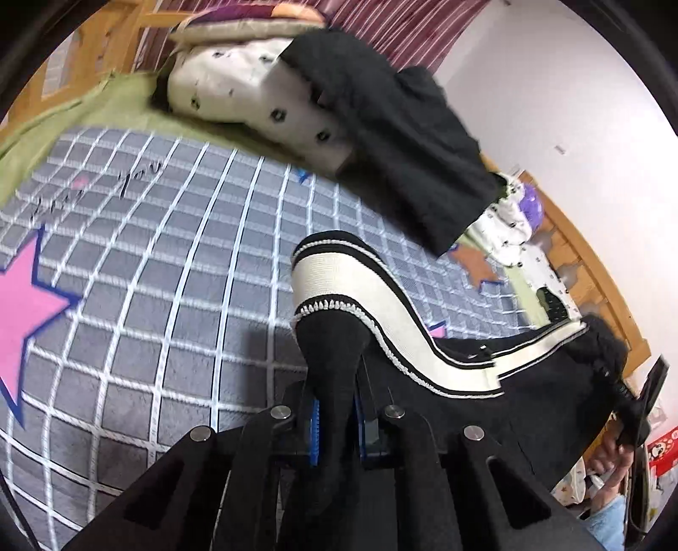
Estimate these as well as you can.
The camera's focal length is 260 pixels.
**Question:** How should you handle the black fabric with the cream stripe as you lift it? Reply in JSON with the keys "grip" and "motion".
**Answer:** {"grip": "firm enough to keep the fabric from slipping", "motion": "lift slowly and smoothly so it does not snag or stretch"}

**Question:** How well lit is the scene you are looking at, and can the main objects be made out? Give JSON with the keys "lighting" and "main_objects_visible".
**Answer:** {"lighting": "bright enough to see the scene", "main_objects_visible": true}

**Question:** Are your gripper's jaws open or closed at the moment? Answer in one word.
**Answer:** Closed

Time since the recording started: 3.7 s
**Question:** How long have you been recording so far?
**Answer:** 3.7 seconds

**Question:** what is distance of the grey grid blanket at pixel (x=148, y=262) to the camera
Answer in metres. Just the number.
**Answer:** 0.182

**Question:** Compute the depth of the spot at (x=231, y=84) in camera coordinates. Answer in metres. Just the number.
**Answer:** 0.300

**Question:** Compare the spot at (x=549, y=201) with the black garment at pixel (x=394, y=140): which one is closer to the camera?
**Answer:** black garment at pixel (x=394, y=140)

